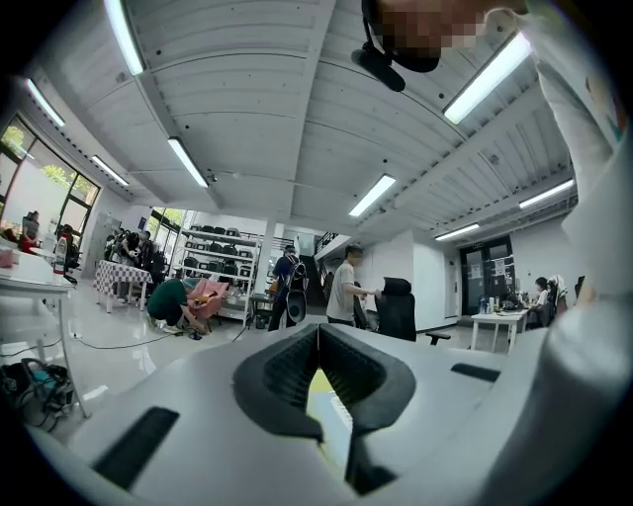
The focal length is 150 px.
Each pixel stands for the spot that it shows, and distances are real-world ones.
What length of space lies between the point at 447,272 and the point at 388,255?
2.00m

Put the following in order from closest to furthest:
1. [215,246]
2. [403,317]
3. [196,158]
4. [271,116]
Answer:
[403,317] < [271,116] < [196,158] < [215,246]

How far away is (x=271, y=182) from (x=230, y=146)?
3.218 ft

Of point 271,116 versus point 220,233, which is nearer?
point 271,116

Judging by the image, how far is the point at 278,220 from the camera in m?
3.85

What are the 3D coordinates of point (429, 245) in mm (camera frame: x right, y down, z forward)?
(3238, -178, 3693)

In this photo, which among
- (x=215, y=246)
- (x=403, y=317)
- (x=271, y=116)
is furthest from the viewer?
(x=215, y=246)

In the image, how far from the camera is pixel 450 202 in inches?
94.20

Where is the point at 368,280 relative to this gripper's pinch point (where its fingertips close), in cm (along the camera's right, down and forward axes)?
(182.1, 95.3, 497.1)

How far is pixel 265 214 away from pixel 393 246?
148.16 inches

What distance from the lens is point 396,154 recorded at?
1.74 metres

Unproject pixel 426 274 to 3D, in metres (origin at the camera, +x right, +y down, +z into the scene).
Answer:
(2.973, 0.609, 3.491)

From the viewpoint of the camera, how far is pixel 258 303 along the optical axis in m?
3.19

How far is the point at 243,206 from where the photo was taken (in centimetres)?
359.4

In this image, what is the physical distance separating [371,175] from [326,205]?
129.3 centimetres

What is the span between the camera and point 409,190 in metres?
2.27

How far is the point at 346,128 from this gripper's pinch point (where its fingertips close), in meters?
2.13

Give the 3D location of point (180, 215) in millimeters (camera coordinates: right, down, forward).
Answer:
(-6064, -1603, 5217)

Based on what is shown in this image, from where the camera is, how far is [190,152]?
1.83 m

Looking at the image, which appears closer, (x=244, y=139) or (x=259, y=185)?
(x=244, y=139)

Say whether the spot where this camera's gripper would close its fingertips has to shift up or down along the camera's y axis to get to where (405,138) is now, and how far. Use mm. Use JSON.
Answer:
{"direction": "up", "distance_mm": 1486}

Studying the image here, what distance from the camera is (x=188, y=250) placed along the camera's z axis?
109.27 inches

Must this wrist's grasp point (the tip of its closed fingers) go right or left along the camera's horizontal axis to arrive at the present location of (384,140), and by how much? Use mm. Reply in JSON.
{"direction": "right", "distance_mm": 863}

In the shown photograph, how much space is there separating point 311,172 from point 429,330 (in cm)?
476.2

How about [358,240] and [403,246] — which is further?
[358,240]

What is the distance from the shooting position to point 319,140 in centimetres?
173.5

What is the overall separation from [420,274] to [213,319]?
501.6 centimetres
